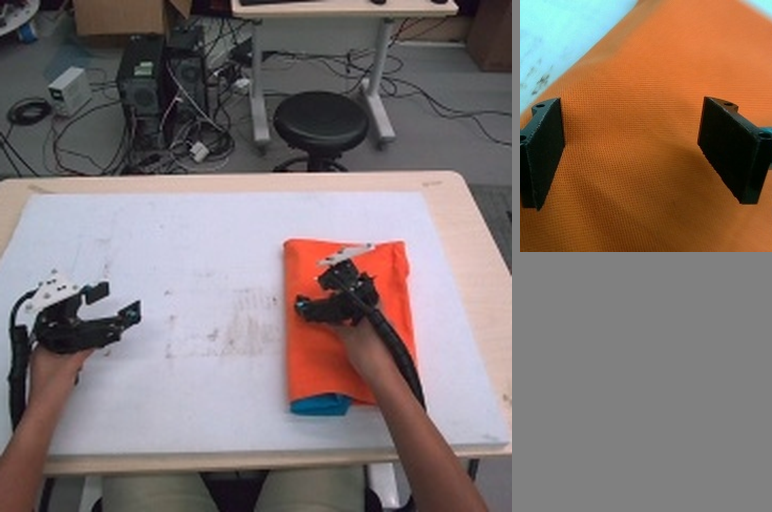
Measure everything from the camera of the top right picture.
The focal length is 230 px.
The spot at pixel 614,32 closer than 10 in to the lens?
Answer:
Yep
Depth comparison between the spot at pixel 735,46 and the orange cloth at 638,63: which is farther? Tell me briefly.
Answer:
The farther one is the spot at pixel 735,46.
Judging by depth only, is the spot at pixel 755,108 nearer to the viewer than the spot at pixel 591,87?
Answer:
Nope
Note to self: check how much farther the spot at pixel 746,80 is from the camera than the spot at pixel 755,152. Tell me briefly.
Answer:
The spot at pixel 746,80 is 3.0 in farther back.
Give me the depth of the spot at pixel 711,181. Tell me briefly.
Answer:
Looks like 4.3 in.
